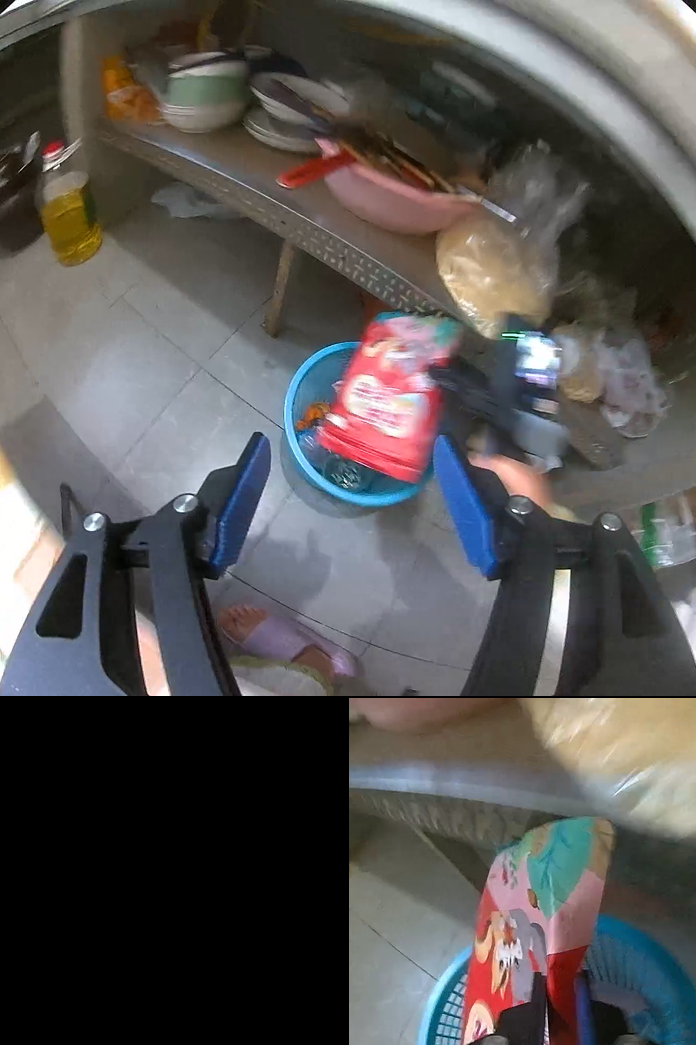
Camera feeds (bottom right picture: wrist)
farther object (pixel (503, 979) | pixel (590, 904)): pixel (503, 979)
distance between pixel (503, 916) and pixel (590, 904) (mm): 66
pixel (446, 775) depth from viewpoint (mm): 157
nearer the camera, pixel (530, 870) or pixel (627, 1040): pixel (627, 1040)
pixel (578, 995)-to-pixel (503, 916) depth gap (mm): 64
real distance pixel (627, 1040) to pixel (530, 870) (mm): 77
